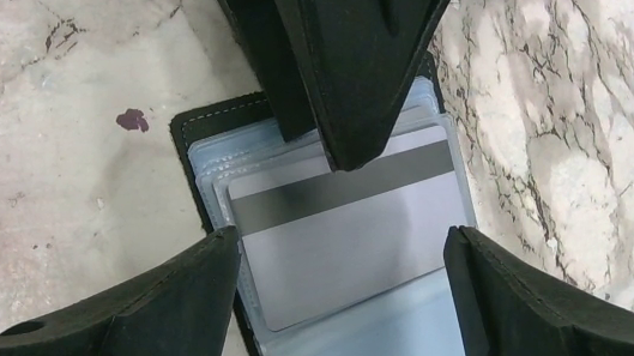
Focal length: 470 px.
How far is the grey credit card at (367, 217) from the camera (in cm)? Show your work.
Physical span ≈ 8.6 cm
Opposite edges: (246, 255), (458, 190)
Span in pixels = √((458 − 246)² + (255 − 190)²) = 222 px
Distance from the camera = focal length × physical span ÷ span in pixels = 470 × 8.6 ÷ 222 = 18.2 cm
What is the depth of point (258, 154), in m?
0.16
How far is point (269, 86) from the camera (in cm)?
15.4
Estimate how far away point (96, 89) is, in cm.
15.3
